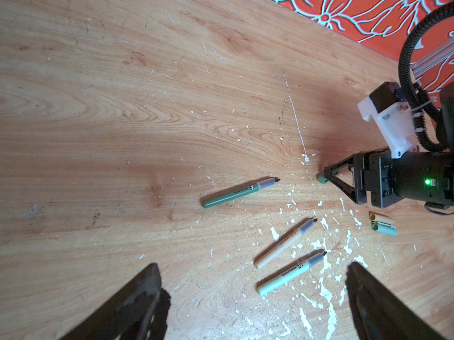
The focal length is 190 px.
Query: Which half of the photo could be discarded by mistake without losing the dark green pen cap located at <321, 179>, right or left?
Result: left
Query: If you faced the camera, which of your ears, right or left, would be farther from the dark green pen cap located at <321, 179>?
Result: right
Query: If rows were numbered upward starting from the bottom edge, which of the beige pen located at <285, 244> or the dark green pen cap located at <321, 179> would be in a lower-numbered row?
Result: the beige pen
